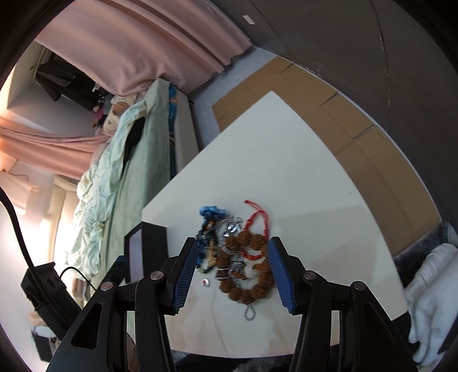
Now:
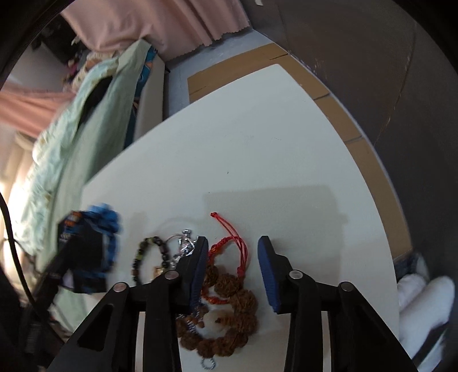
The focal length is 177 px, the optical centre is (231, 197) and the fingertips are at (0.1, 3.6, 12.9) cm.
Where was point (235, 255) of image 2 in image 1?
[261, 222]
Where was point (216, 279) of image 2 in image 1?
[250, 238]
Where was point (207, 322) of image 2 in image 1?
[247, 271]
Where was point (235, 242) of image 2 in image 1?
[261, 214]
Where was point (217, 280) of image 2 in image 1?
[251, 239]
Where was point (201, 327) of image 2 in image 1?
[243, 279]
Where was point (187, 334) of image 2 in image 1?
[233, 287]
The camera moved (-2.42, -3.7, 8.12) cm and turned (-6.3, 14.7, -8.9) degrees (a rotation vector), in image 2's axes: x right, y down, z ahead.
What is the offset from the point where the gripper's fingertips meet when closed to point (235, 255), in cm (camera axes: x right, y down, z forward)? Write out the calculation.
Same point in image 1: (261, 222)
Lens distortion: small
Without the rotation = (261, 222) rotated by (6.3, -14.7, 8.9) degrees = (213, 203)
Shift in y = 203 - 255 = -52 px
Pixels from centre = 203 - 197 = 6 px
Depth = (focal length * move down - pixels from centre * move ahead) / shift = (177 * (-3.7) - 6 * 8.12) / (-52) = (-654.9 - 48.72) / (-52) = -703.62 / (-52) = 13.5 cm
Right of the camera ~ 0.3 cm
Down from the camera ~ 4.6 cm
Offset = (right, down, depth) - fingertips = (0.3, 4.6, 13.5) - (0.1, 3.6, 12.9) = (0.2, 1.0, 0.6) cm
Between the fingers? maybe
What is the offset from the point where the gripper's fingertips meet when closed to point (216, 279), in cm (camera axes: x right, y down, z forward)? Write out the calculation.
Same point in image 1: (250, 238)
Lens distortion: small
Without the rotation = (250, 238) rotated by (6.3, -14.7, 8.9) degrees = (199, 217)
Shift in y = 217 - 279 = -62 px
Pixels from centre = 217 - 197 = 20 px
Depth = (focal length * move down - pixels from centre * move ahead) / shift = (177 * (-3.7) - 20 * 8.12) / (-62) = (-654.9 - 162.4) / (-62) = -817.3 / (-62) = 13.2 cm
Right of the camera ~ -1.3 cm
Down from the camera ~ 6.6 cm
Offset = (right, down, depth) - fingertips = (-1.3, 6.6, 13.2) - (0.1, 3.6, 12.9) = (-1.4, 3.0, 0.3) cm
Between the fingers? no
